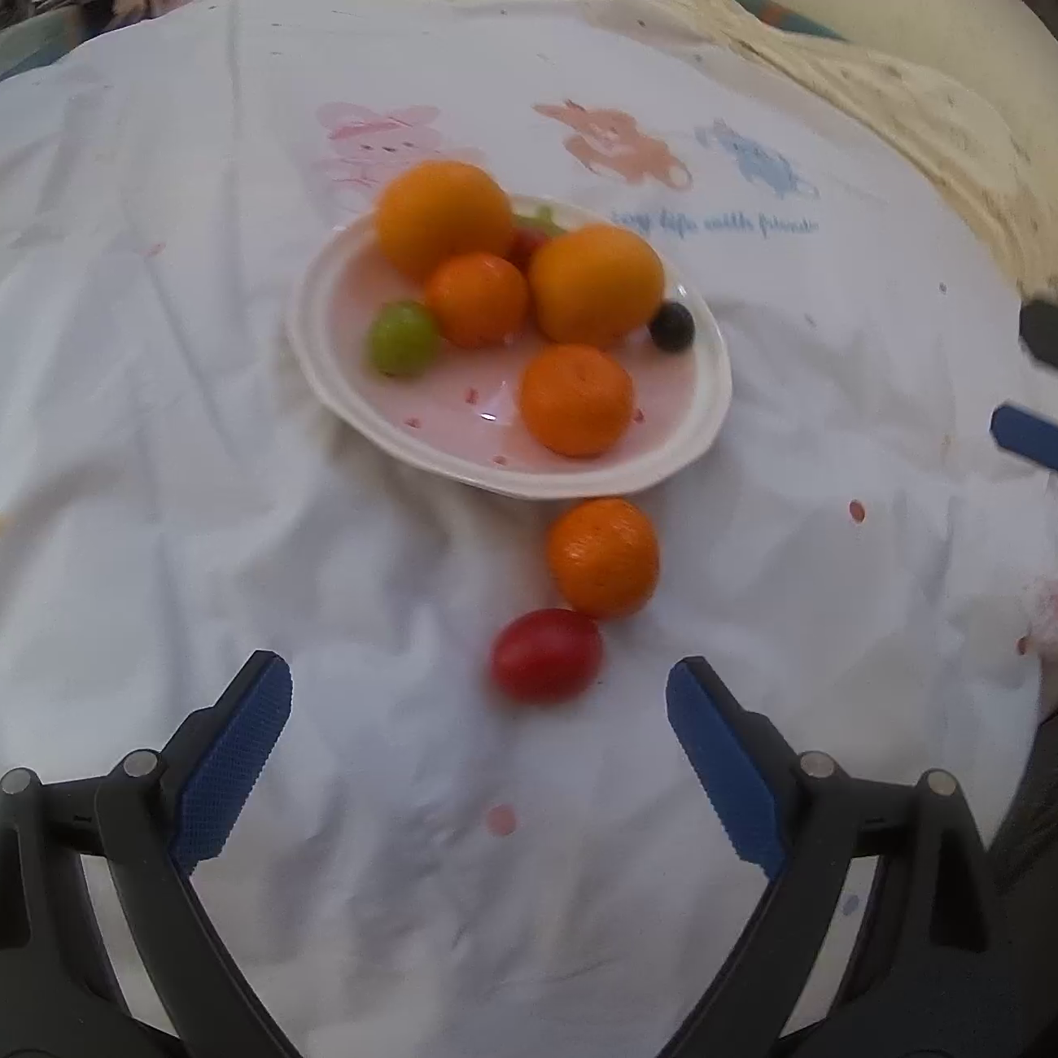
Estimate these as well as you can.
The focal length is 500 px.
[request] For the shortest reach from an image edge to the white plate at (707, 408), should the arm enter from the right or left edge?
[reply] right
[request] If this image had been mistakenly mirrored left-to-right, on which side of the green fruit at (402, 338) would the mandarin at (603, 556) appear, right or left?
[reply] left
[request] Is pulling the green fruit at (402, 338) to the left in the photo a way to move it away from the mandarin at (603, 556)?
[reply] yes
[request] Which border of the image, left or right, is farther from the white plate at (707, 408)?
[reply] left
